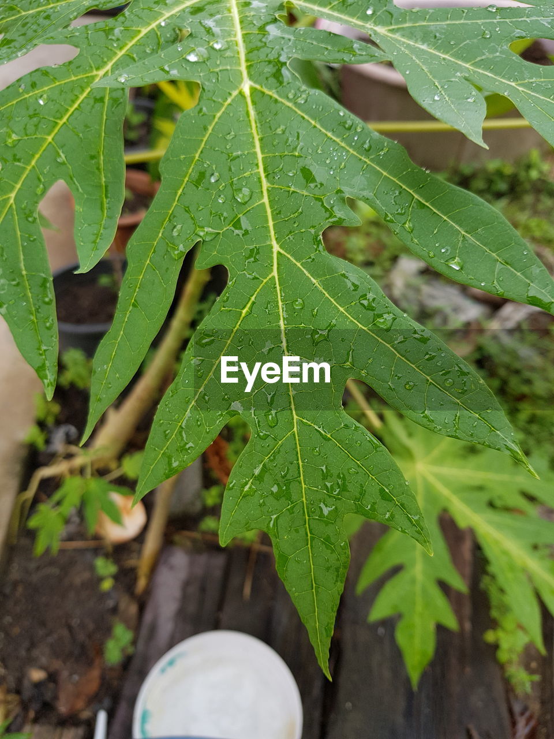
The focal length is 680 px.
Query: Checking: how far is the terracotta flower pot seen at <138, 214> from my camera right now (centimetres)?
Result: 119.9
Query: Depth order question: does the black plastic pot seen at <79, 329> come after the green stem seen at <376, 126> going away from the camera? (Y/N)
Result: Y
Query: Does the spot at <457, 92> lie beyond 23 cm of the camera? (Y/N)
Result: Y
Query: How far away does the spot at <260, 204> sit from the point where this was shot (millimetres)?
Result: 531
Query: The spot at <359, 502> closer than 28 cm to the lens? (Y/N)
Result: N
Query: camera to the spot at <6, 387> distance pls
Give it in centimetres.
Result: 109.6
